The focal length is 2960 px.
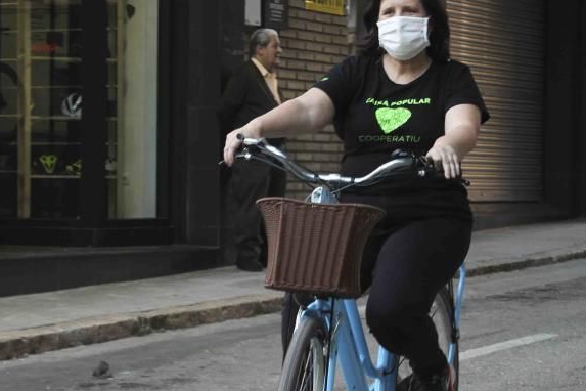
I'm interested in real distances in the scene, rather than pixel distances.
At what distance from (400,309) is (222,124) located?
55.4 feet

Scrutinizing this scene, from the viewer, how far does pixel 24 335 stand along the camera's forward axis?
1789 cm

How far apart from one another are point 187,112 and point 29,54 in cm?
172

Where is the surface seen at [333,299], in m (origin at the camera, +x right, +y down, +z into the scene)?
(0.11, 0.29, 8.28)

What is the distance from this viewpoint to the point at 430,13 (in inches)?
375

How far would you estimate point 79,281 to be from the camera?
23.0 metres

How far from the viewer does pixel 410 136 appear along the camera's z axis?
9.32 m

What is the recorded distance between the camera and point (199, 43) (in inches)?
1009

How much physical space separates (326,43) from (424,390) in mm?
20788

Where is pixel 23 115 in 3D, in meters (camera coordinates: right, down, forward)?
(-2.25, -0.67, 24.63)

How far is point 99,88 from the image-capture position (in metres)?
24.7

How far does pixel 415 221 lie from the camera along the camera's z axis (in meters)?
9.06

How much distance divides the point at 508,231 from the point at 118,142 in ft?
34.8

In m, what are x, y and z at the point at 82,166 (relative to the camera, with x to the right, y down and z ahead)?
(-1.75, -0.24, 24.61)

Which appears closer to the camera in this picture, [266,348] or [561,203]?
[266,348]

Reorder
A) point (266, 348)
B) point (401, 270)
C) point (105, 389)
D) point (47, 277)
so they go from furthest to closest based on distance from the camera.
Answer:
point (47, 277) > point (266, 348) > point (105, 389) > point (401, 270)

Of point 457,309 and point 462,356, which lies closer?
point 457,309

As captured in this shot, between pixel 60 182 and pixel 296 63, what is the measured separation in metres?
4.98

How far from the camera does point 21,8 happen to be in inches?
962

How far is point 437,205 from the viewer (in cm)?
907

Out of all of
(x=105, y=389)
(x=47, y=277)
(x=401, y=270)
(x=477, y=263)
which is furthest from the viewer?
(x=477, y=263)

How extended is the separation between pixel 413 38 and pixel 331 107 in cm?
35

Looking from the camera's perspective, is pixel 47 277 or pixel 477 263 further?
pixel 477 263
